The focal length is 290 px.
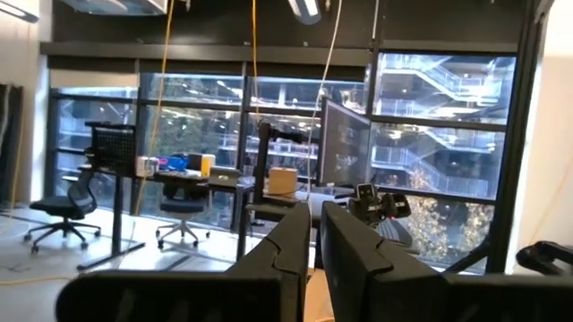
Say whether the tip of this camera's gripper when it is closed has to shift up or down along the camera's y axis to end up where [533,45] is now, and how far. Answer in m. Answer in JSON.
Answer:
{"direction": "up", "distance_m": 0.318}

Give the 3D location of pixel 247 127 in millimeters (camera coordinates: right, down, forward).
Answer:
(-554, -487, 3847)

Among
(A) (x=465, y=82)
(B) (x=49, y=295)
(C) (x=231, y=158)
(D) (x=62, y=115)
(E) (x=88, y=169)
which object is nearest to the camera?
(B) (x=49, y=295)

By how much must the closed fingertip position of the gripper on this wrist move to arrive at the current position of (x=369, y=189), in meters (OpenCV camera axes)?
(0.204, 0.048, 0.669)

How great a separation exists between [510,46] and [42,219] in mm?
5674

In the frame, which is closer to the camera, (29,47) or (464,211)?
(464,211)

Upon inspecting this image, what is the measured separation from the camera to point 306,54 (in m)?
3.530

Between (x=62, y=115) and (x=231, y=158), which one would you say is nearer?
(x=231, y=158)

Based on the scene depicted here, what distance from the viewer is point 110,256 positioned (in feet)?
8.957

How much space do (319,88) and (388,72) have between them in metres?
0.821

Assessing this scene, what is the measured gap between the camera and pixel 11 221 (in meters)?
3.399

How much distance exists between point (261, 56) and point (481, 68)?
2502 mm

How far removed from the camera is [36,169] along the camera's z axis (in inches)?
161.41

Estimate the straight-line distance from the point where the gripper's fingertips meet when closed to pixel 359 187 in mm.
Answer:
707

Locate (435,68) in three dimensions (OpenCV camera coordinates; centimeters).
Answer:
(163.4, -107.2, 321.7)

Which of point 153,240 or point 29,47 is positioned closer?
point 153,240

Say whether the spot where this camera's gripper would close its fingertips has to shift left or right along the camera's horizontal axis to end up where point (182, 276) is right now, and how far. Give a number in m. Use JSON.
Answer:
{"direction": "left", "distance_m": 0.023}

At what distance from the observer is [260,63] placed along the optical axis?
3.726m

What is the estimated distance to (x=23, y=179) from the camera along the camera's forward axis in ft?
13.265

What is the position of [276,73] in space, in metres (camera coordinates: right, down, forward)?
(-0.168, -1.154, 3.695)

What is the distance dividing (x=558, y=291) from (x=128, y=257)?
3295 millimetres

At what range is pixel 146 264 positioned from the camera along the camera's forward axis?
267.2 centimetres

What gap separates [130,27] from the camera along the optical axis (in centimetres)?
396.9

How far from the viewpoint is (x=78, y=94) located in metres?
4.227

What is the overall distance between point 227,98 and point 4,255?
275.6cm

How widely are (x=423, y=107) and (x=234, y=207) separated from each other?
8.416ft

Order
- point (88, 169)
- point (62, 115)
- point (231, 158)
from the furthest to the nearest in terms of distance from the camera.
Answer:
point (62, 115), point (231, 158), point (88, 169)
